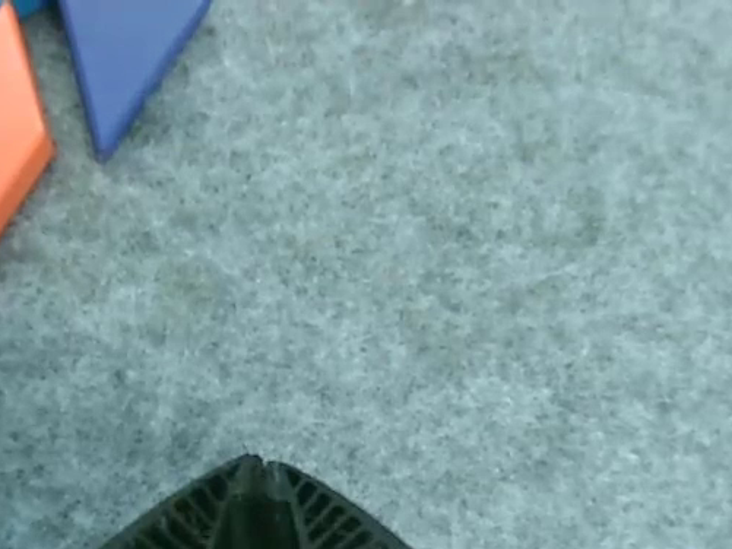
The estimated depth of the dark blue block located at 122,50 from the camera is 14.4 centimeters.
